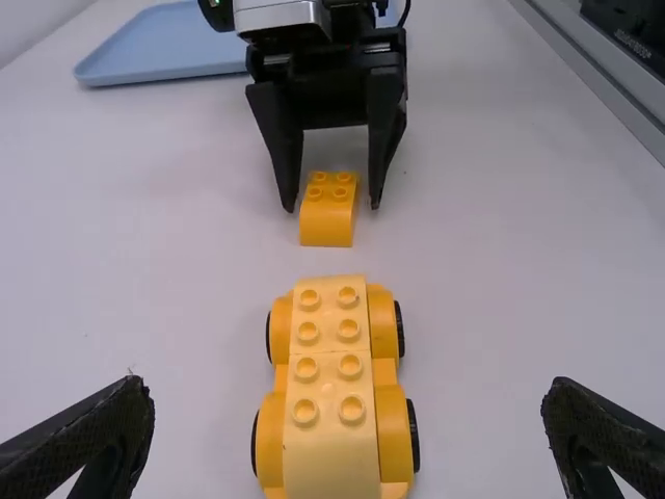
Input: What advance is still needed to bring the fingertips level with the car at pixel (329, 387)?
Output: Roughly 40 mm ahead of the tips.
Input: pointing line of jaws within 50 mm of the car at pixel (329, 387)
Output: yes
